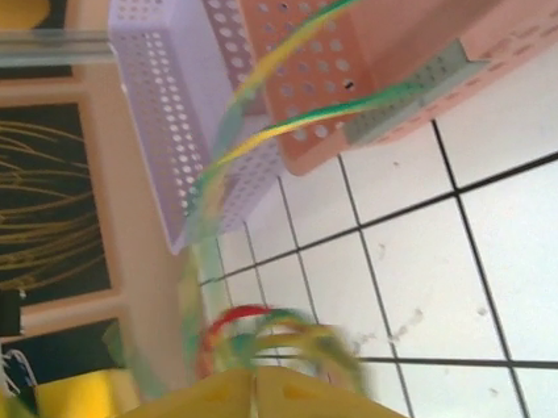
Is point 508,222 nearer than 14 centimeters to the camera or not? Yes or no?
No
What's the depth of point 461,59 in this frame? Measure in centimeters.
19.3 centimeters
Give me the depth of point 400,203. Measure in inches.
14.0 inches
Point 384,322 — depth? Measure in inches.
15.4 inches
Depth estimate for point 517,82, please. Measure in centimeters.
26.6 centimeters
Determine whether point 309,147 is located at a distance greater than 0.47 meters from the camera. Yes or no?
No
